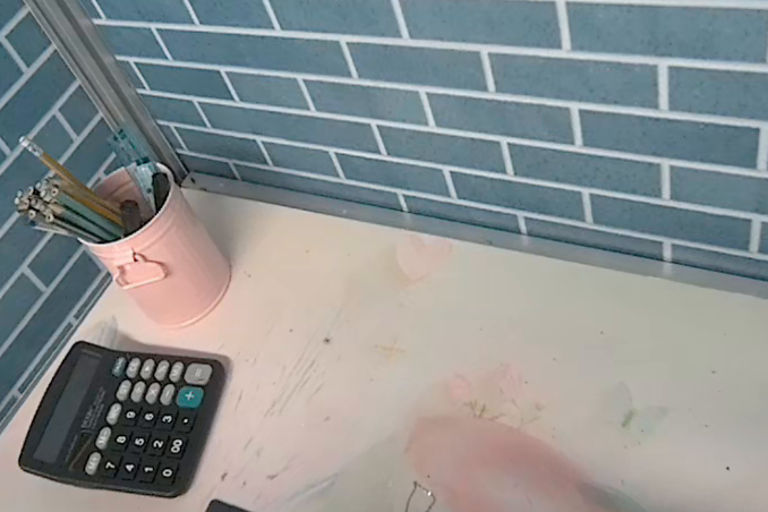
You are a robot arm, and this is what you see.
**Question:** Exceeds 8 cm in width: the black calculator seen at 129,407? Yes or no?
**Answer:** yes

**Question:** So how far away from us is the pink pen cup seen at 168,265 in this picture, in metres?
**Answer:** The depth of the pink pen cup seen at 168,265 is 0.66 m.

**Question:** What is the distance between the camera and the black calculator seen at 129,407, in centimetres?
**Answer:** From the lens, the black calculator seen at 129,407 is about 65 cm away.

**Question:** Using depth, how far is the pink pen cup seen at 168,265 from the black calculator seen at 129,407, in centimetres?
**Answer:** From the pink pen cup seen at 168,265 to the black calculator seen at 129,407 it is 12 cm.

